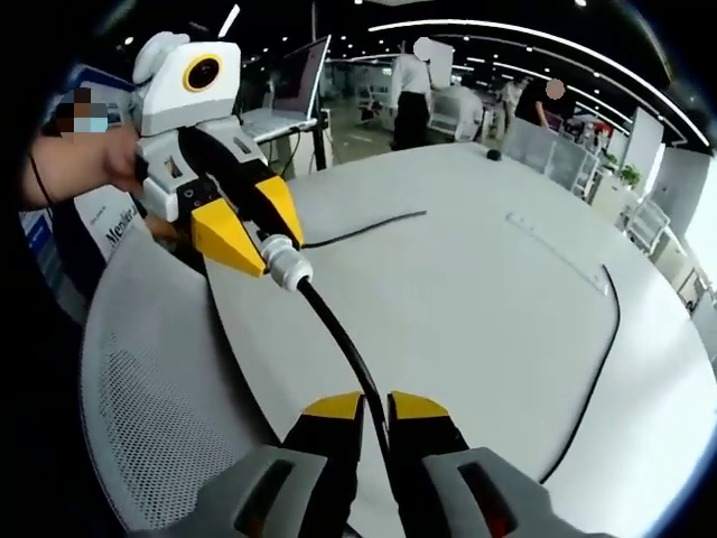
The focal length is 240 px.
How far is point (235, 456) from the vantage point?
6.29 inches

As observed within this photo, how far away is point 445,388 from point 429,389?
0.017 m

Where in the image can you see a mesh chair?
[146, 381]

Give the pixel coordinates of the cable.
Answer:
(342,335)

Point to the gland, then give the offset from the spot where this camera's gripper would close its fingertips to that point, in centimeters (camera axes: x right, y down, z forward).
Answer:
(287, 263), offset (-4.3, -6.8, -1.6)

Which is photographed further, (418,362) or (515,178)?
(515,178)

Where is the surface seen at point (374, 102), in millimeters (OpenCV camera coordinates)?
(112, -3037, 3296)

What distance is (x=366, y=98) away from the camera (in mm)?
3346

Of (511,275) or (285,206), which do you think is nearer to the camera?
(285,206)

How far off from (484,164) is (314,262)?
72.9 centimetres

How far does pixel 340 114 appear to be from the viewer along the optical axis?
4.023 m

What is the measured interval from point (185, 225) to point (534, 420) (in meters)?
0.358

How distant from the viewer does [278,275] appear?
0.361 ft

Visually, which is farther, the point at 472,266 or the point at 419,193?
the point at 419,193

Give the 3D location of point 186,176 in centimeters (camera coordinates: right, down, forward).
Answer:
(-10.3, -5.8, 9.6)

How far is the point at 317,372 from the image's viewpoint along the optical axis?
23.6cm

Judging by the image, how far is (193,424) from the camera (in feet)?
0.498

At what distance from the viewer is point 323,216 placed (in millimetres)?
435

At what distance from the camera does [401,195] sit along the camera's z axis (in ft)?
1.629

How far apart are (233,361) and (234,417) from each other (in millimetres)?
76
